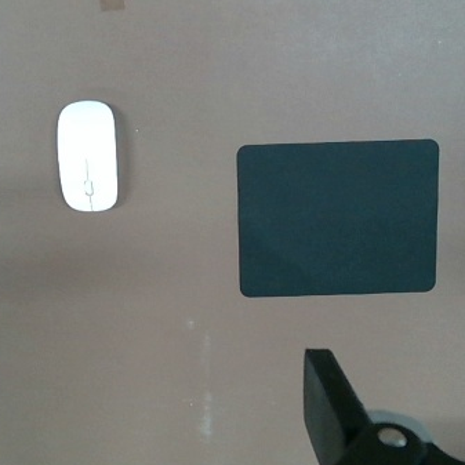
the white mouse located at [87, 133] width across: 0.061 metres
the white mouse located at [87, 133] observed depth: 0.536 metres
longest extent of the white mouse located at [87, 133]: 0.111 metres
